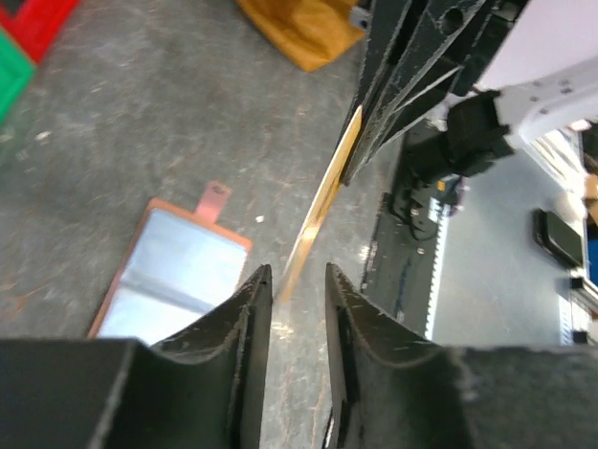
the point at (407, 55) camera depth: 152 millimetres.
depth of the point at (140, 129): 354 millimetres.
the point at (198, 271) range from camera: 338 millimetres.
